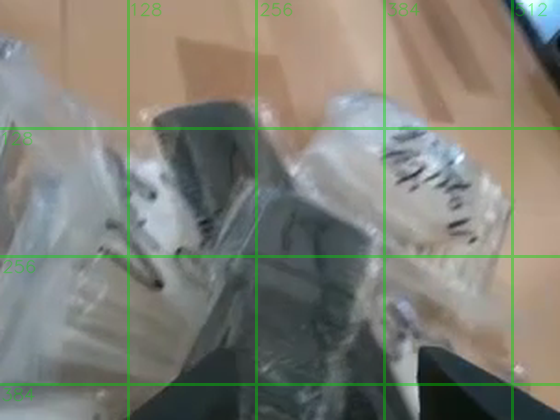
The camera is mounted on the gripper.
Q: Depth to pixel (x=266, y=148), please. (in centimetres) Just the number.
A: 18
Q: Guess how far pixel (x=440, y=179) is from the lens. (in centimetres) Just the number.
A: 20
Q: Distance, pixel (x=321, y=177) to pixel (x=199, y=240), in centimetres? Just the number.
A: 6
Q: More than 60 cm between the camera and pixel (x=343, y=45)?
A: no
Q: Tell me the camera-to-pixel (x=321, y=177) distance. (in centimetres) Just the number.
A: 19
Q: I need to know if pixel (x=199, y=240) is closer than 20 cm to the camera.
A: yes
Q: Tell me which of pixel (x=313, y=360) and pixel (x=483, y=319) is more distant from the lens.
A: pixel (x=483, y=319)
